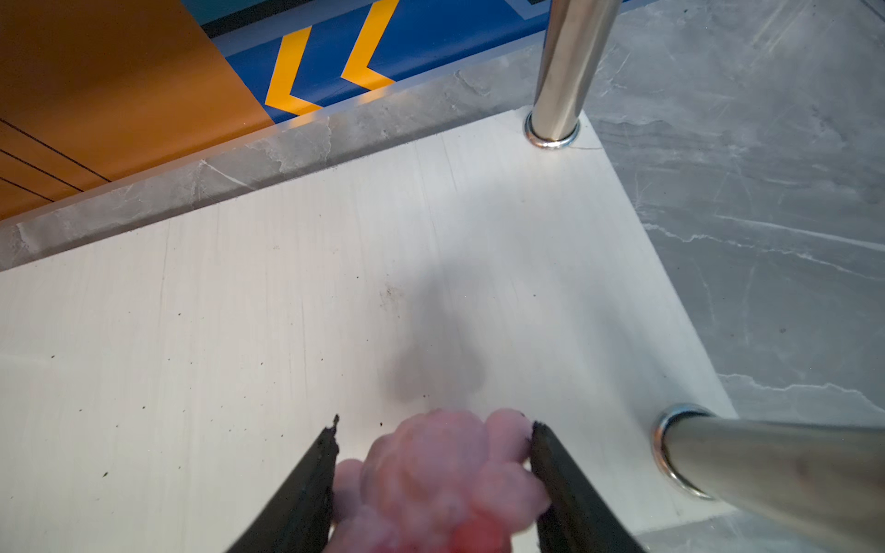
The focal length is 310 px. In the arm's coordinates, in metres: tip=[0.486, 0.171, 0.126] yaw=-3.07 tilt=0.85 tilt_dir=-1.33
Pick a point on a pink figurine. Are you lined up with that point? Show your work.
Pink figurine: at (432, 478)
Where the gripper would land if lowered straight down: (428, 444)
Gap right in the picture ≈ 0.005 m
Gap up in the picture ≈ -0.003 m
Picture right, in the arm's axes = (cos(yaw), sin(yaw)) = (cos(-3.07), sin(-3.07)) = (-0.997, -0.072)
Picture up, in the arm's axes = (-sin(yaw), cos(yaw)) = (0.072, -0.997)
Move = gap right · picture right + gap up · picture up = 0.005 · (-0.997, -0.072) + (-0.003) · (0.072, -0.997) = (-0.005, 0.003) m
New position = tip + move = (0.486, 0.171) + (-0.005, 0.003) = (0.481, 0.174) m
Distance to move = √((-0.005)² + 0.003²) = 0.006 m
Lined up (within 0.02 m)? 0.006 < 0.02, so yes
